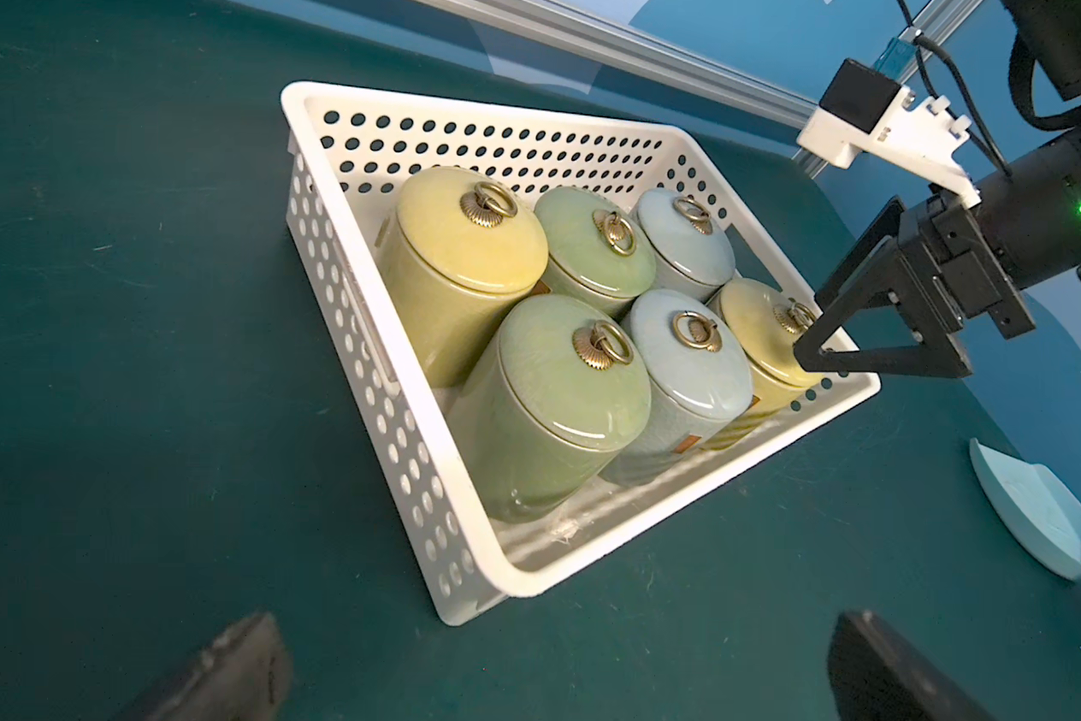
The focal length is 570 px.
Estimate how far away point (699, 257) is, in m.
0.35
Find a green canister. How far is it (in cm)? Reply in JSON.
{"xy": [548, 410], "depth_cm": 23.3}
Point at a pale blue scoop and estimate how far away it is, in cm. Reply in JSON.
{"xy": [1039, 530], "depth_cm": 50.5}
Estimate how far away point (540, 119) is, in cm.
38.7
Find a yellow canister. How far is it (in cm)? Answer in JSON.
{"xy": [463, 242], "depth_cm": 25.9}
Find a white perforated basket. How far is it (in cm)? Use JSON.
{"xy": [366, 138], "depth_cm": 32.3}
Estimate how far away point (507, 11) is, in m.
0.47
